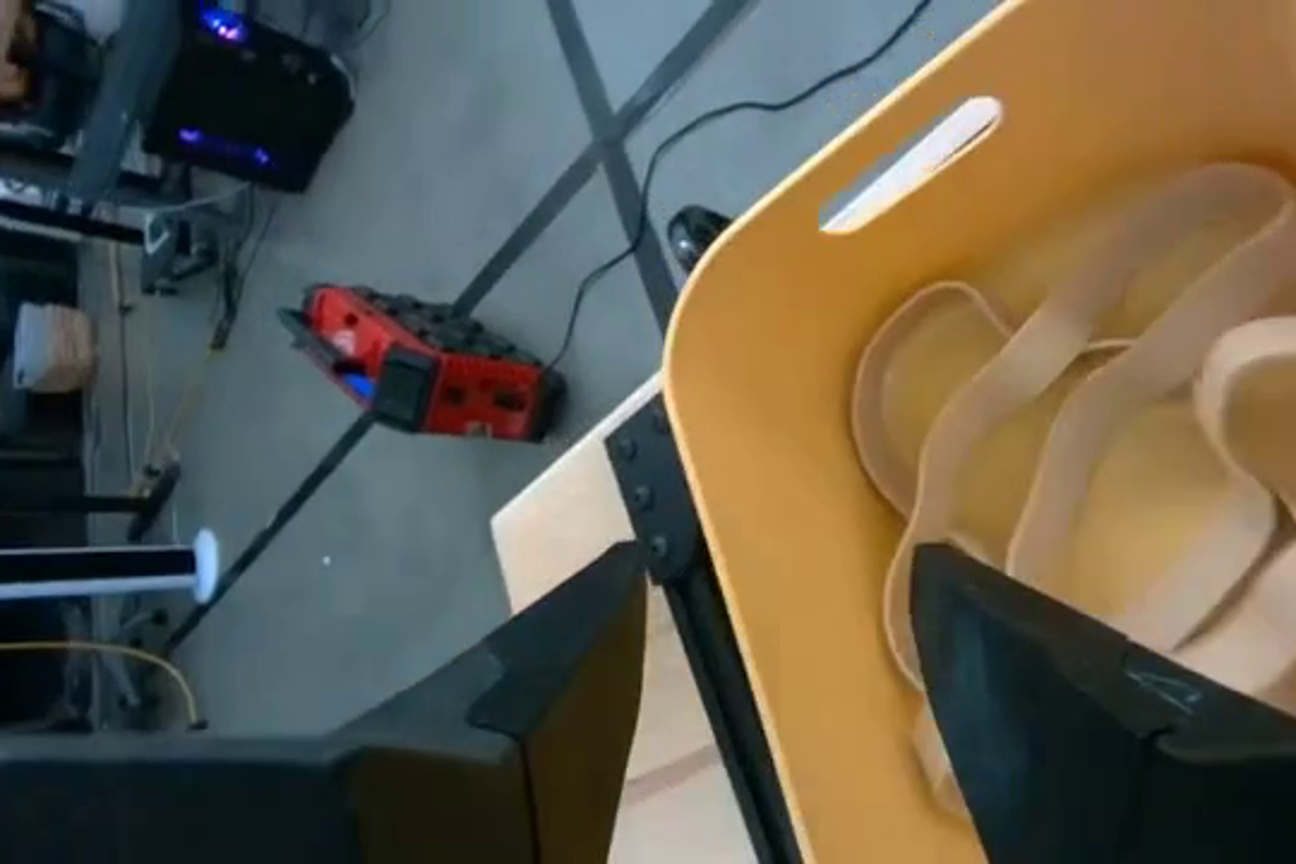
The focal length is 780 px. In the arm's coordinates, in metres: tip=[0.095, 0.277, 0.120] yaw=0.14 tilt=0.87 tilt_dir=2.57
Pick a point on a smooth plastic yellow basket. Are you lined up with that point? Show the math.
Smooth plastic yellow basket: at (774, 457)
Where the gripper would land if it went straight down: (1049, 575)
Offset right in the picture ≈ -0.053 m
Offset up in the picture ≈ 0.030 m
Picture right, in the arm's axes = (cos(yaw), sin(yaw)) = (cos(0.14), sin(0.14)) = (0.990, 0.140)
Picture up, in the arm's axes = (-sin(yaw), cos(yaw)) = (-0.140, 0.990)
Move = offset right · picture right + offset up · picture up = -0.053 · (0.990, 0.140) + 0.030 · (-0.140, 0.990) = (-0.057, 0.022) m
New position = tip + move = (0.095, 0.277) + (-0.057, 0.022) = (0.038, 0.299) m
Length of the move = √((-0.057)² + 0.022²) = 0.061 m
Lined up (within 0.02 m)? 0.061 ≥ 0.02, so no
